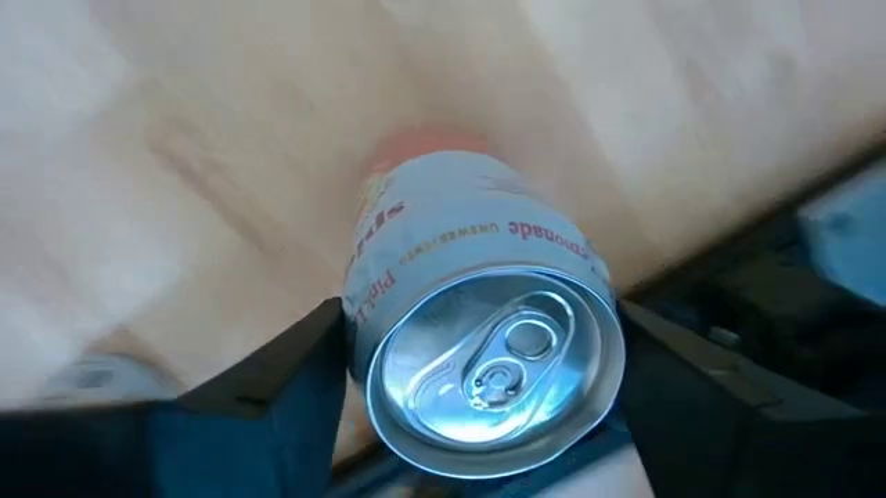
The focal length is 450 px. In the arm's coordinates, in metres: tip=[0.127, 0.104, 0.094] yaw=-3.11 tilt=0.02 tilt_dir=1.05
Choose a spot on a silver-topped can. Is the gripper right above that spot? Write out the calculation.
Silver-topped can: at (487, 343)
Going straight down, the gripper lands at: (487, 327)
Offset right in the picture ≈ -0.001 m
Offset up in the picture ≈ 0.005 m, ignoring height (the point only appears below the landing spot because of the viewpoint)
Picture right, in the arm's axes = (cos(yaw), sin(yaw)) = (cos(-3.11), sin(-3.11)) = (-1.000, -0.032)
Picture up, in the arm's axes = (-sin(yaw), cos(yaw)) = (0.032, -1.000)
Move = offset right × picture right + offset up × picture up = -0.001 × (-1.000, -0.032) + 0.005 × (0.032, -1.000) = (0.001, -0.005) m
Target = tip + move = (0.127, 0.104) + (0.001, -0.005) = (0.128, 0.099) m
Distance to move = √(0.001² + (-0.005)²) = 0.005 m
Lined up (within 0.02 m)? 0.005 < 0.02, so yes
